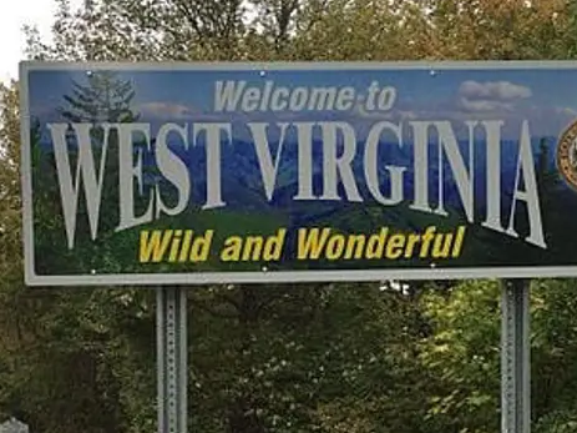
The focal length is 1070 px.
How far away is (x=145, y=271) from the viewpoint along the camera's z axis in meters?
4.30

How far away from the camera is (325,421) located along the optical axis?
1923cm

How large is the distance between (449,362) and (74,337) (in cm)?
1617

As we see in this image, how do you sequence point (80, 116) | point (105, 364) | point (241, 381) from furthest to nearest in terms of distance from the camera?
point (105, 364), point (241, 381), point (80, 116)

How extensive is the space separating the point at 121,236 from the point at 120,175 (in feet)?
0.80

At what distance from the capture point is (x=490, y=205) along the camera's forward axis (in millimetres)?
4390

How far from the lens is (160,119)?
170 inches

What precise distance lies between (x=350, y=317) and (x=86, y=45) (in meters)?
8.02

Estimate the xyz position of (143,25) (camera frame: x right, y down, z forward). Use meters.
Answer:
(-3.02, -3.97, 22.62)

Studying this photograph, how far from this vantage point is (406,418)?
19.3 metres

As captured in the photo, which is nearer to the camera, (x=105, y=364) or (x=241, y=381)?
(x=241, y=381)

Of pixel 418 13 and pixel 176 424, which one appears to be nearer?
pixel 176 424

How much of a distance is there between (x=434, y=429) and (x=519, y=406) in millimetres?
14892

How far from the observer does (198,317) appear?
2247cm

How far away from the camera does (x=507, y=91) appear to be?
173 inches

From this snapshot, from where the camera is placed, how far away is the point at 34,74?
4311mm

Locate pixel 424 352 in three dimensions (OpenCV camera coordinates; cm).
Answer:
(220, 220, 1726)

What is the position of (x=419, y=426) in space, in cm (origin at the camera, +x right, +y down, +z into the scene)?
(238, 380, 1930)

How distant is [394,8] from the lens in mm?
22629

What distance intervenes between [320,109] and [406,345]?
16.2 m

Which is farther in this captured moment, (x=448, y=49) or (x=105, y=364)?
(x=105, y=364)

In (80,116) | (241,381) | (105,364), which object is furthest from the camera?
(105,364)

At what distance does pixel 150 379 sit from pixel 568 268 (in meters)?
18.2
